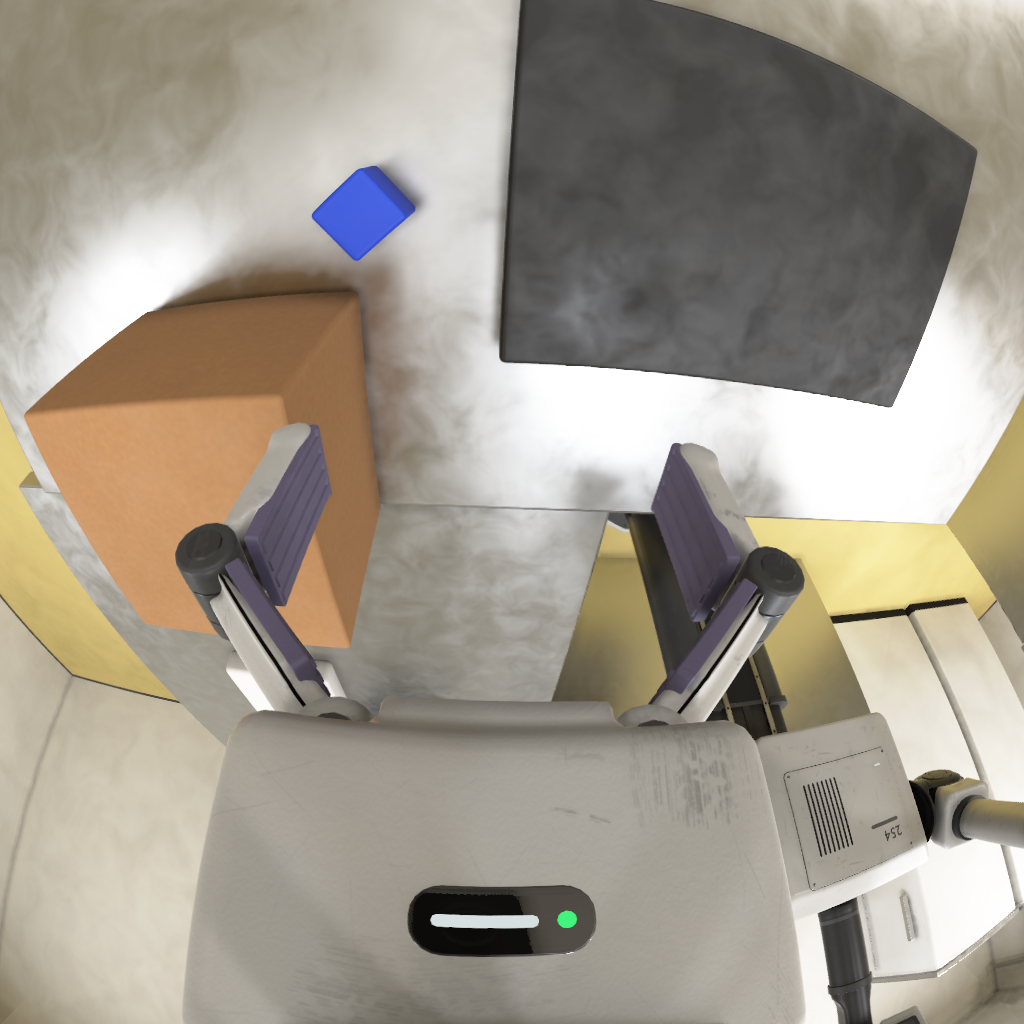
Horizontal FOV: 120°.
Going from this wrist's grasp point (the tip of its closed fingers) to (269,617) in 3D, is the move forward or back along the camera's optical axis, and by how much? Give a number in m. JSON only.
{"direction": "back", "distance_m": 0.057}

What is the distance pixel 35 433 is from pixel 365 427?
0.284 m

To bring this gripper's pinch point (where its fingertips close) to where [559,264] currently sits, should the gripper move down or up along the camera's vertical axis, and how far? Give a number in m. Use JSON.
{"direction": "up", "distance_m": 0.167}

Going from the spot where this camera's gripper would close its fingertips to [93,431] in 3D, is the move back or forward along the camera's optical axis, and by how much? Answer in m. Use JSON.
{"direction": "forward", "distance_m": 0.091}

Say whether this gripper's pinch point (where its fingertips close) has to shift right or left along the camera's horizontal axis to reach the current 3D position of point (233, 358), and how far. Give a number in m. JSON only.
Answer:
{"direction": "left", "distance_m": 0.168}

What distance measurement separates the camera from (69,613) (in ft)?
7.168

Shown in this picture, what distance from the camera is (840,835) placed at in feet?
1.424

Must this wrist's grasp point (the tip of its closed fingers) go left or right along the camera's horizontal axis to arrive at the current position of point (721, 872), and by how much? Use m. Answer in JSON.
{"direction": "right", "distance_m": 0.028}

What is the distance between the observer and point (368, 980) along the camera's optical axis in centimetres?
3.1

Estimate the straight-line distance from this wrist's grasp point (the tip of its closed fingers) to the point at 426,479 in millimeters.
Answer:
370

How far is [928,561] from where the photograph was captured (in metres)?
2.059

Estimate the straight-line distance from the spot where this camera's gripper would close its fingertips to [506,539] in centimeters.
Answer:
45.4

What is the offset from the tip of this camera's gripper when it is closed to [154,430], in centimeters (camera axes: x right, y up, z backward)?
(-20.6, 3.5, -9.6)

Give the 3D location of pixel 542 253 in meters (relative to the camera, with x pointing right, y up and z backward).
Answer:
(0.022, 0.186, -0.318)

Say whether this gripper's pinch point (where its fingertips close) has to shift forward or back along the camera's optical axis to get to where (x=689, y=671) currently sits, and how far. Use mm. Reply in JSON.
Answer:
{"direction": "back", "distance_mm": 59}

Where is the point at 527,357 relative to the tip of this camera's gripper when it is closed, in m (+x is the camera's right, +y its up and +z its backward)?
(0.017, 0.110, -0.241)

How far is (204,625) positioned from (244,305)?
0.277 metres

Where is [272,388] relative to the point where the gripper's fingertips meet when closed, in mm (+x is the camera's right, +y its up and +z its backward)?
(-122, 52, -96)

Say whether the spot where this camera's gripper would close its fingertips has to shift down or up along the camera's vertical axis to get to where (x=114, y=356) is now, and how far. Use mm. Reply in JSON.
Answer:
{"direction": "up", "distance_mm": 103}

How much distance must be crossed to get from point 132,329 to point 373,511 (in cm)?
29.4
